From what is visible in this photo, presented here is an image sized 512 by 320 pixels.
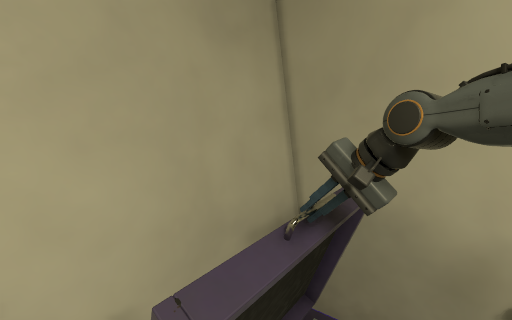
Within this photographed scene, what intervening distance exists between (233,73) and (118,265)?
0.62m

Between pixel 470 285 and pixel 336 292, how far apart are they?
46.5 cm

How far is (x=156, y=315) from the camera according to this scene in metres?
0.32

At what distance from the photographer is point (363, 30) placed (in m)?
0.80

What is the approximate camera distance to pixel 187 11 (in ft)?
2.28

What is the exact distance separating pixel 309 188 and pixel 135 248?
680 mm

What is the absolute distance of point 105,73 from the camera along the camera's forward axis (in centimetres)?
54.6

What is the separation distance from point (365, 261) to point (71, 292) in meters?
0.89

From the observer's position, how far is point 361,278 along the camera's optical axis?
96.2 centimetres

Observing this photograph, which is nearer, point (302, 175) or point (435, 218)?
point (435, 218)

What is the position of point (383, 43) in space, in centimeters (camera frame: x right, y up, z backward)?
(38.7, 35.4, -76.9)

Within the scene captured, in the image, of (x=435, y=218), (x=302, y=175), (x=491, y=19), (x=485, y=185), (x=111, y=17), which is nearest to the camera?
(x=111, y=17)

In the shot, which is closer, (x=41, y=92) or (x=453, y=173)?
(x=41, y=92)

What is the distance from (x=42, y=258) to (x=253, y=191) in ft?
1.89

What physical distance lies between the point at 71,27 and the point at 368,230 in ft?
3.32

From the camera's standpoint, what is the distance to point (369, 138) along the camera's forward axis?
379mm

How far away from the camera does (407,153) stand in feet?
1.19

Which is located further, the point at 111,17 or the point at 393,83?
the point at 393,83

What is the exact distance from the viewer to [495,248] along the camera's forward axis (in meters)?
0.68

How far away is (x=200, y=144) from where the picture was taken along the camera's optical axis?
2.383 ft

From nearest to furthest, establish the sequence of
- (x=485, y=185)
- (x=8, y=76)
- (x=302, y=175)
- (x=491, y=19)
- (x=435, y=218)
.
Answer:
(x=8, y=76) < (x=491, y=19) < (x=485, y=185) < (x=435, y=218) < (x=302, y=175)

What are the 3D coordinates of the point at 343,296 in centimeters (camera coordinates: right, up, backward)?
(35.6, -55.5, -103.0)

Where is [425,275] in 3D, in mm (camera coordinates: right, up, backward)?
(543, -370, -811)
